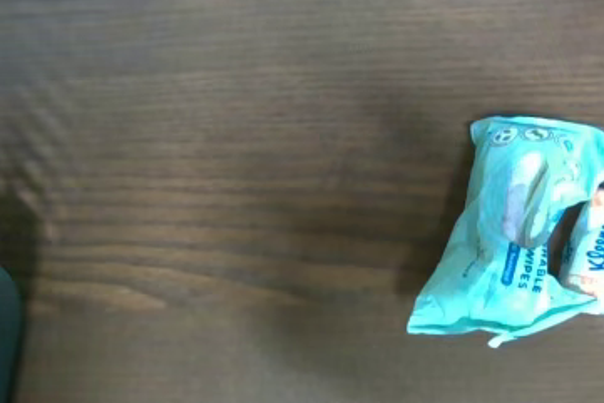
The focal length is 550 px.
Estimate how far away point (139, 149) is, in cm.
30.6
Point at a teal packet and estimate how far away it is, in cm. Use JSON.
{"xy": [492, 291], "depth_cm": 22.6}
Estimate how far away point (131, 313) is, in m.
0.28
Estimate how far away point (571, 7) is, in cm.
30.3
